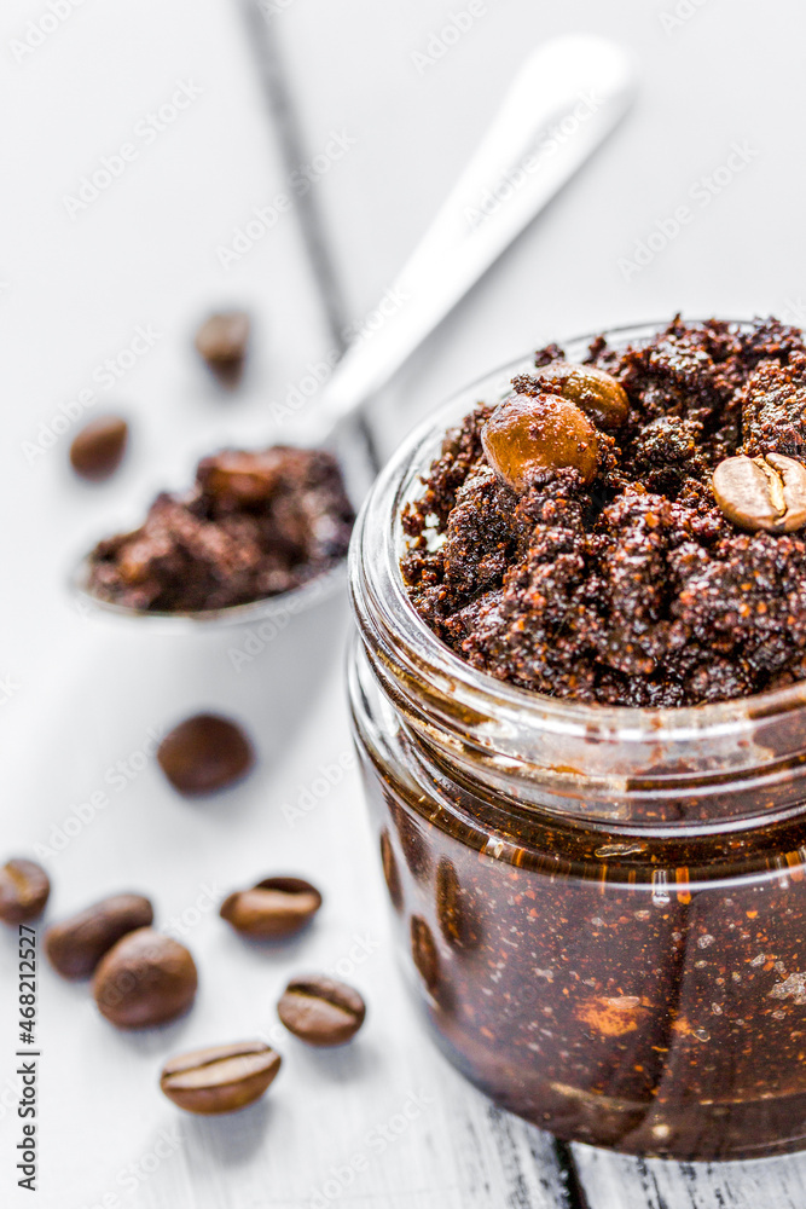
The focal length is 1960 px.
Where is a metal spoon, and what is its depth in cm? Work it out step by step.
Location: (454, 262)
Edge pixels: (198, 620), (604, 40)
Size in pixels = sqrt((604 - 198)^2 + (620 - 40)^2) = 708 px
Actual size ≈ 8.4 cm
Depth = focal length * actual size / size in pixels = 1960 * 8.4 / 708 = 23.3 cm
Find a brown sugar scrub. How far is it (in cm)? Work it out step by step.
Location: (230, 534)
Edge pixels: (90, 590), (343, 491)
Size in pixels = sqrt((343 - 90)^2 + (590 - 491)^2) = 272 px
Actual size ≈ 3.0 cm
Depth = focal length * actual size / size in pixels = 1960 * 3.0 / 272 = 21.6 cm
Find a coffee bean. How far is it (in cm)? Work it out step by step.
Location: (220, 1076)
Edge pixels: (162, 1089), (279, 1064)
Size in pixels = sqrt((279 - 162)^2 + (1089 - 1064)^2) = 120 px
Actual size ≈ 1.1 cm
Depth = focal length * actual size / size in pixels = 1960 * 1.1 / 120 = 18.0 cm
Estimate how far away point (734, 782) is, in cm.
14.9
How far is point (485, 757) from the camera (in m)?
0.15
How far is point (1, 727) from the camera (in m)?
0.21
